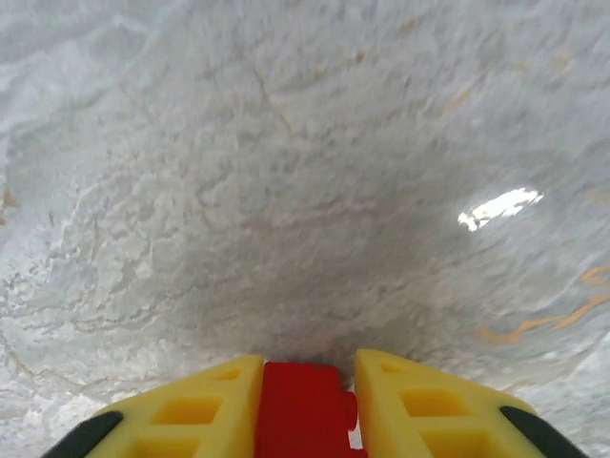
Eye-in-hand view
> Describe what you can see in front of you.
My two yellow gripper fingers are at the bottom of the view, with a red plastic block between them. Beyond them is a grey, marbled surface with pale veins and some orange-brown streaks. A bright patch of reflected light shows on the right side.
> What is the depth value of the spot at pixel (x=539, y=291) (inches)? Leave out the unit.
3.3
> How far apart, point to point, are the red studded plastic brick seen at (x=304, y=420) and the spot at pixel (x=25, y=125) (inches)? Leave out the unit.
3.7
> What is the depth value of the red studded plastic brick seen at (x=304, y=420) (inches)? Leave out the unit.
3.3
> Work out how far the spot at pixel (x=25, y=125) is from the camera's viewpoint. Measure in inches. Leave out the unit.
3.4
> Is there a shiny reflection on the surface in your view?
Yes, a bright white glint shows on the grey surface.
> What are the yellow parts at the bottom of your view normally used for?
They are gripper fingers, used for grasping and holding objects.
